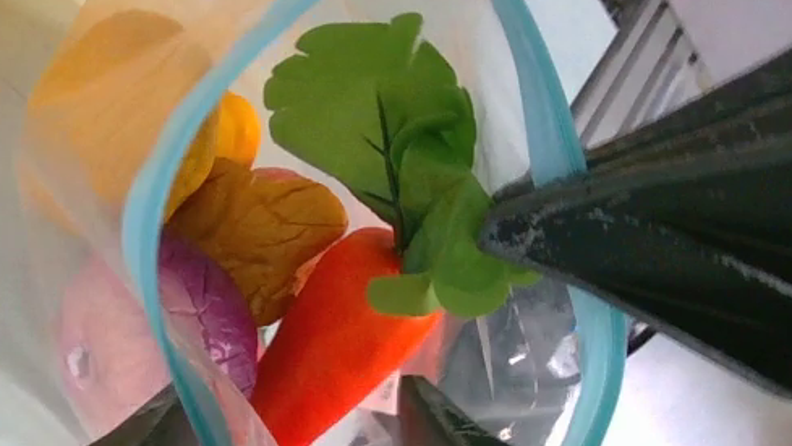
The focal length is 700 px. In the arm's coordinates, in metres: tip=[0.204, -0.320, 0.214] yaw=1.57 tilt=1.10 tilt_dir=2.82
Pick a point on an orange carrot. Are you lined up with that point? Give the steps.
Orange carrot: pixel (334, 349)
Spot straight below the gripper: (67, 394)
Error right in the image ≈ 0.037 m
Error up in the image ≈ 0.012 m
Image right, in the arm's axes = (cos(yaw), sin(yaw)) = (cos(1.57), sin(1.57)) = (0.001, 1.000)
Image up, in the arm's axes = (-sin(yaw), cos(yaw)) = (-1.000, 0.001)
Move = error right × image right + error up × image up = 0.037 × (0.001, 1.000) + 0.012 × (-1.000, 0.001) = (-0.012, 0.037) m
New position = tip + move = (0.204, -0.320) + (-0.012, 0.037) = (0.192, -0.283) m
Length of the move = √((-0.012)² + 0.037²) = 0.039 m
Lined up (within 0.02 m)? 0.039 ≥ 0.02, so no
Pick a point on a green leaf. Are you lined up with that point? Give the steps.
Green leaf: pixel (396, 114)
Spot straight below the gripper: (67, 394)
Error right in the image ≈ 0.030 m
Error up in the image ≈ 0.069 m
Image right, in the arm's axes = (cos(yaw), sin(yaw)) = (cos(1.57), sin(1.57)) = (0.001, 1.000)
Image up, in the arm's axes = (-sin(yaw), cos(yaw)) = (-1.000, 0.001)
Move = error right × image right + error up × image up = 0.030 × (0.001, 1.000) + 0.069 × (-1.000, 0.001) = (-0.069, 0.030) m
New position = tip + move = (0.204, -0.320) + (-0.069, 0.030) = (0.135, -0.290) m
Length of the move = √((-0.069)² + 0.030²) = 0.075 m
Lined up (within 0.02 m)? 0.075 ≥ 0.02, so no
